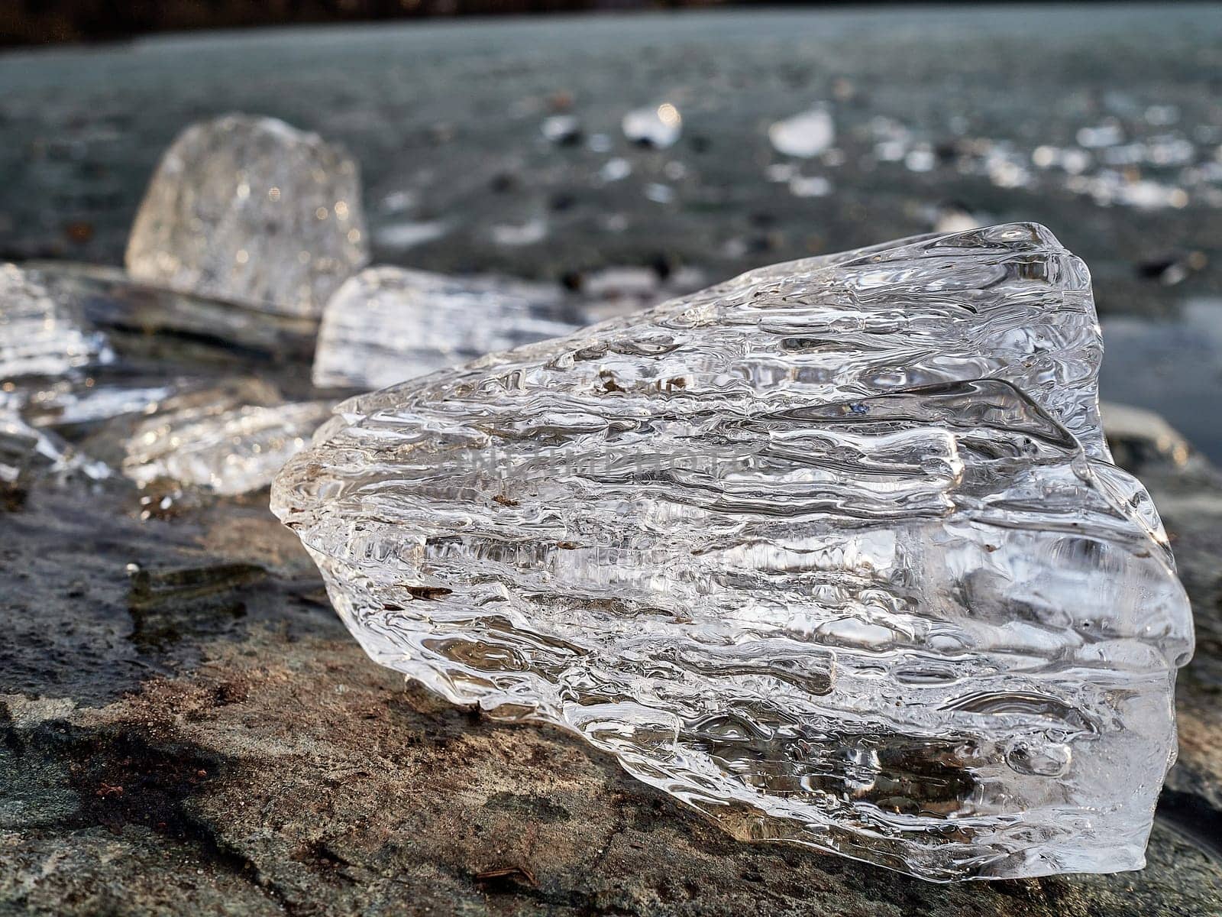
range to the spot at column 1038, row 319: 13.5 inches
depth of the large clear ice chunk at column 793, row 554: 12.8 inches
camera range to the spot at column 694, row 762: 13.2 inches
direct distance the large clear ice chunk at column 793, row 554–the spot at column 1038, row 319: 3.4 inches
